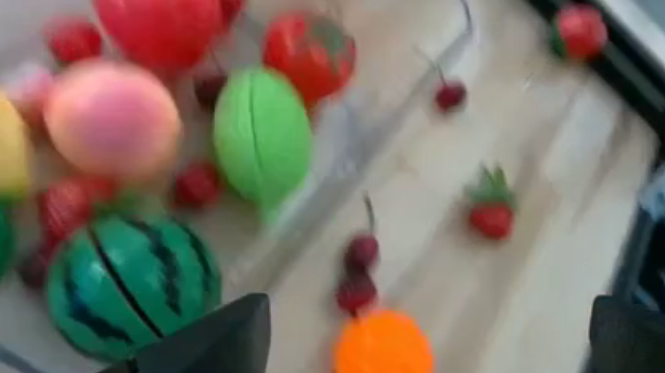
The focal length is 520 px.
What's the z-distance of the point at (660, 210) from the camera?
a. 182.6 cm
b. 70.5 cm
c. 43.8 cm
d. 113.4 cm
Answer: c
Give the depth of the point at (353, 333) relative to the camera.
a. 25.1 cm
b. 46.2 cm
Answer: a
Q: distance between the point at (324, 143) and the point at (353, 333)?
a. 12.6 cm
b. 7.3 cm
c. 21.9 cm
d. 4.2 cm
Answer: a
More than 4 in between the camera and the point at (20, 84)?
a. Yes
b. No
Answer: a
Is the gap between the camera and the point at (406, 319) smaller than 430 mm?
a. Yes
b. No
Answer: a
